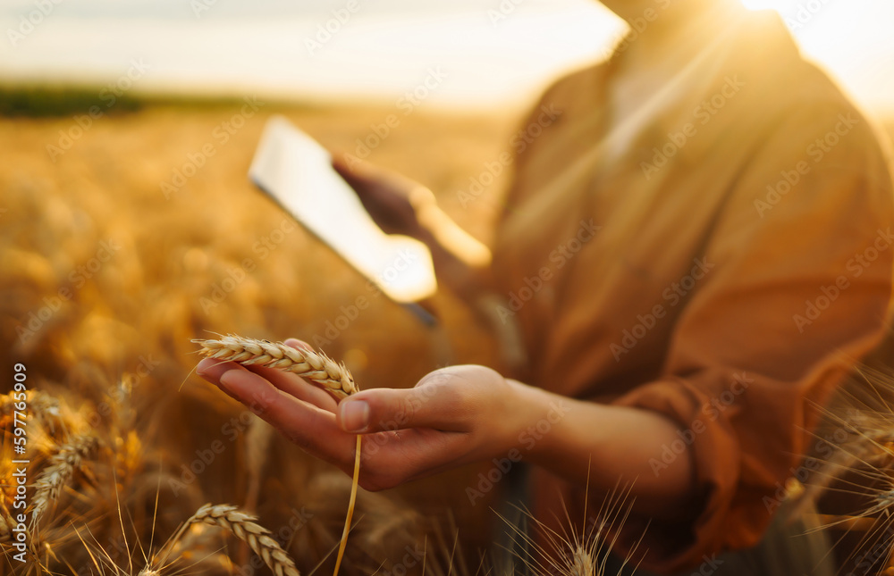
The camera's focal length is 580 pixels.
The spot at pixel (787,217) or the wheat ear at (283,361), farther from camera?
Answer: the spot at pixel (787,217)
distance the wheat ear at (283,361) and the spot at pixel (787,217)
Answer: 32.9 cm
depth of the spot at pixel (805,102)
Answer: 39.4 cm
How far is the spot at pixel (821,179) to the spot at pixel (769,289)?
Answer: 8.1 cm
Estimate depth: the spot at pixel (769,289).
Answer: 37.8 cm
The spot at pixel (821,179) closer than 60 cm to the lens?
Answer: yes
